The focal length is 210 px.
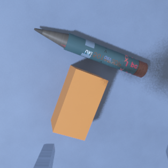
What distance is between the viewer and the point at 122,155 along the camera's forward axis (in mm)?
269

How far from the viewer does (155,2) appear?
0.794ft

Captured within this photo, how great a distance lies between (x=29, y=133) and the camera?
23.8cm

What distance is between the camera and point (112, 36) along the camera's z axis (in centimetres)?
23.9

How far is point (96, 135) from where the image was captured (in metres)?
0.26

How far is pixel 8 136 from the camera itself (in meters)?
0.23
